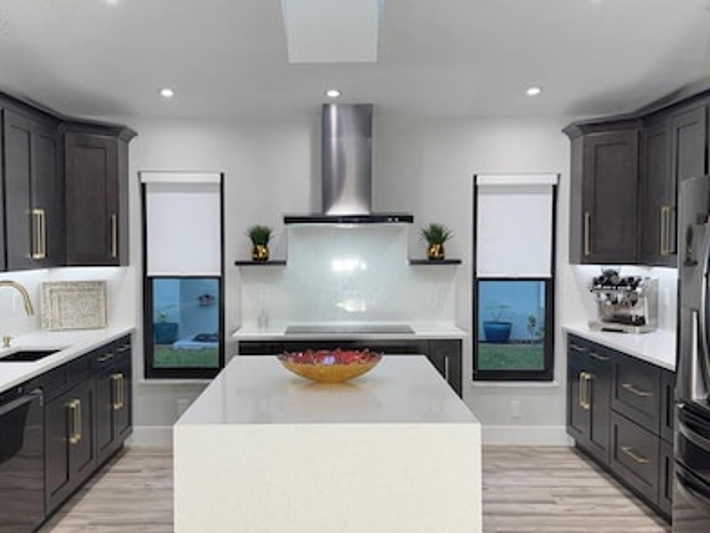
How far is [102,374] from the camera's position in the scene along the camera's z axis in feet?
14.7

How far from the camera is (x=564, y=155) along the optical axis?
5407mm

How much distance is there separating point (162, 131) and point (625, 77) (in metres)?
3.40

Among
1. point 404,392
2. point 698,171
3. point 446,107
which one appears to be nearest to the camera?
point 404,392

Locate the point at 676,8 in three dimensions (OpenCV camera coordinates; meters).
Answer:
(1.43, -1.15, 3.04)

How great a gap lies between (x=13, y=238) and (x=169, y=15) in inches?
72.5

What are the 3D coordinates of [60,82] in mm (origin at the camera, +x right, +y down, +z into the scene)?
(-1826, -1138, 4055)

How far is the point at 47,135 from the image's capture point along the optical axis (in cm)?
457

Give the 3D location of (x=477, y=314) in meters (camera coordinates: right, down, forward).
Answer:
(1.00, 0.40, 5.47)

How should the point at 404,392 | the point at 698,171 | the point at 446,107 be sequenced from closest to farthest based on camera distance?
the point at 404,392
the point at 698,171
the point at 446,107

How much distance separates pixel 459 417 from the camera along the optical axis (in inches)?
92.5

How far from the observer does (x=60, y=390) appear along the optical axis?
3.79 meters

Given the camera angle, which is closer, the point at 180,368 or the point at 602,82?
the point at 602,82

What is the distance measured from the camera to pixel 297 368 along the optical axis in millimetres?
2788

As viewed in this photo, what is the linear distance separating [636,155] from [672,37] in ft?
5.24

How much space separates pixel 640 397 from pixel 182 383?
3347 millimetres

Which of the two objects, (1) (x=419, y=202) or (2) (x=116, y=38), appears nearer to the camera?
(2) (x=116, y=38)

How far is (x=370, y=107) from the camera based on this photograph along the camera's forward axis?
4.97 metres

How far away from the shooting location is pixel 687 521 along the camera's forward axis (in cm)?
286

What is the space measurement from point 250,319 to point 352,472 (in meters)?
3.19

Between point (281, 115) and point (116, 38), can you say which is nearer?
point (116, 38)

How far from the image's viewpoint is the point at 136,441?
5264mm

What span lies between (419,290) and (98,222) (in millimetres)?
2559
